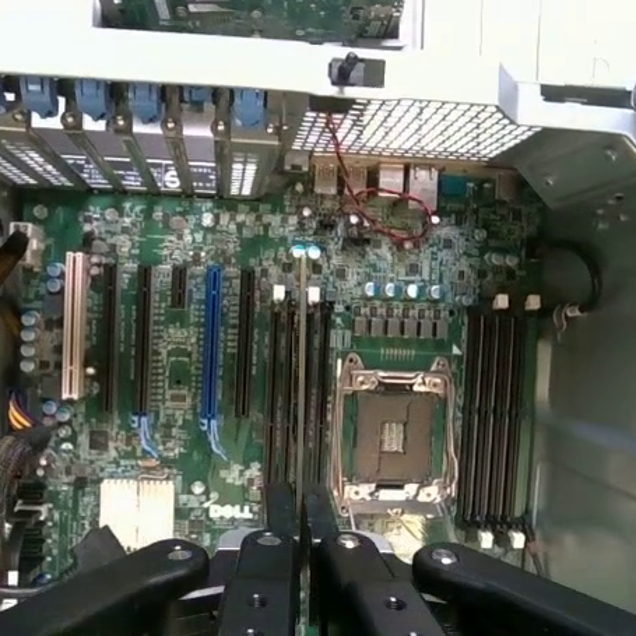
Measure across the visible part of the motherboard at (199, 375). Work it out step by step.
Actual size ≈ 27.8 cm
Edges: (18, 385), (465, 362)
Size in the image = √((465 − 18)² + (385 − 362)²) = 448 px
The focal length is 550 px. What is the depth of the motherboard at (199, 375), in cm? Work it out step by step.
Distance = focal length × actual size / size in the image = 550 × 27.8 / 448 = 34.1 cm
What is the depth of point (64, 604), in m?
0.084
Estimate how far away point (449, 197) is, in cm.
34.3
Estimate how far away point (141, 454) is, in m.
0.338
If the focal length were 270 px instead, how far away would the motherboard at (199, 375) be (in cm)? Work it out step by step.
Distance = focal length × actual size / size in the image = 270 × 27.8 / 448 = 16.8 cm
